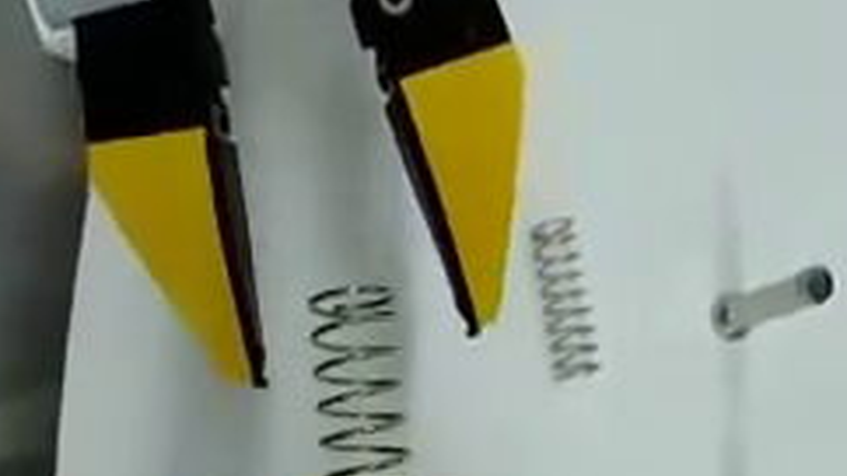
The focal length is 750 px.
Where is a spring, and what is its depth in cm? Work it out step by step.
Position in the image: (572, 334)
Endpoints: (550, 218), (577, 377)
Size in pixels = sqrt((577 - 550)^2 + (377 - 218)^2) = 161 px
Actual size ≈ 5.4 cm
Distance from the camera = focal length * actual size / size in pixels = 750 * 5.4 / 161 = 25.2 cm
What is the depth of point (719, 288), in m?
0.238
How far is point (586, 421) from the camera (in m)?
0.224
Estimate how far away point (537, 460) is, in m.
0.221
